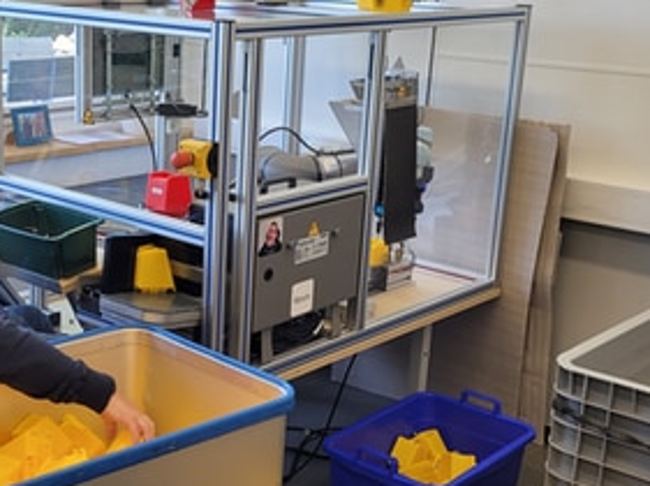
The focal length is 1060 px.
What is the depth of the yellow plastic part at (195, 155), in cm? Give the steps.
Edges: (196, 138), (196, 177)
True size ≈ 8.0 cm
Size in the image = 177 − 138 = 39 px
Distance from the camera = focal length × true size / size in the image = 1060 × 8.0 / 39 = 217.4 cm
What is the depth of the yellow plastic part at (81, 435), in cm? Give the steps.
Edges: (61, 417), (103, 454)
True size ≈ 10.2 cm
Size in the image = √((103 − 61)² + (454 − 417)²) = 56 px
Distance from the camera = focal length × true size / size in the image = 1060 × 10.2 / 56 = 193.1 cm
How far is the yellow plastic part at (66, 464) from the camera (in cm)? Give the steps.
Edges: (34, 474), (90, 454)
True size ≈ 10.1 cm
Size in the image = √((90 − 34)² + (474 − 454)²) = 59 px
Distance from the camera = focal length × true size / size in the image = 1060 × 10.1 / 59 = 181.5 cm
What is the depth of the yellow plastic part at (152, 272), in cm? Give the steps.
Edges: (153, 244), (153, 294)
True size ≈ 11.0 cm
Size in the image = 294 − 244 = 50 px
Distance from the camera = focal length × true size / size in the image = 1060 × 11.0 / 50 = 233.2 cm
